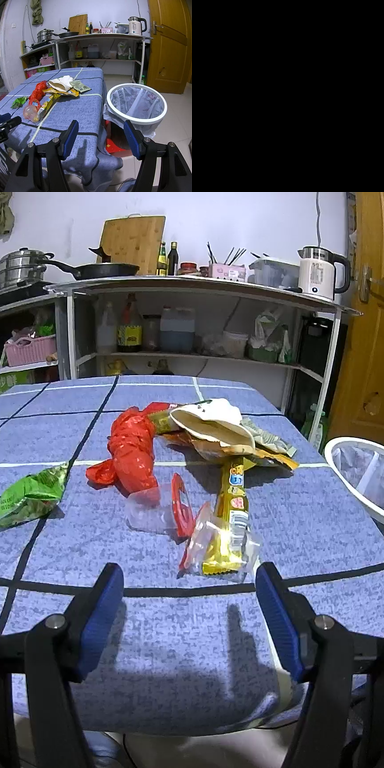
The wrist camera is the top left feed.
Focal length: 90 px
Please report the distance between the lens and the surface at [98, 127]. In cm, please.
Approximately 19.9 cm.

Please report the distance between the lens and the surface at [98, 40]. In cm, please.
Approximately 117.1 cm.

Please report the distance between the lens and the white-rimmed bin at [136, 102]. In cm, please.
Approximately 40.9 cm.

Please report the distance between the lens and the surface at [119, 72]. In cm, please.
Approximately 142.0 cm.

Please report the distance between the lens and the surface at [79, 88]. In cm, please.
Approximately 32.2 cm.

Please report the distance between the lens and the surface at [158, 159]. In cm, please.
Approximately 38.1 cm.

